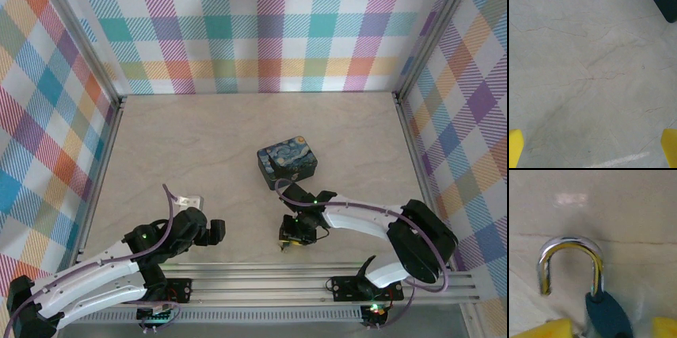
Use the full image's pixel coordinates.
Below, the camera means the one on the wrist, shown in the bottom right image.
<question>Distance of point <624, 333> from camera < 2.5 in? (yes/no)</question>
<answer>no</answer>
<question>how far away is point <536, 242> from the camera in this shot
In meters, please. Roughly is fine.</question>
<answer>Looks like 0.10 m.</answer>
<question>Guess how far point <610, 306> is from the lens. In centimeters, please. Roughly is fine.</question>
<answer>Looks like 9 cm.</answer>
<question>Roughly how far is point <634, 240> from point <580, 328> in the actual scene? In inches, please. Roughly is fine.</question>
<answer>It's about 2 in.</answer>
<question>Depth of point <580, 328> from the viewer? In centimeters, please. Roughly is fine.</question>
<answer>Roughly 12 cm from the viewpoint.</answer>
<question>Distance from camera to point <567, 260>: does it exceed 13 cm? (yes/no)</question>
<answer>no</answer>
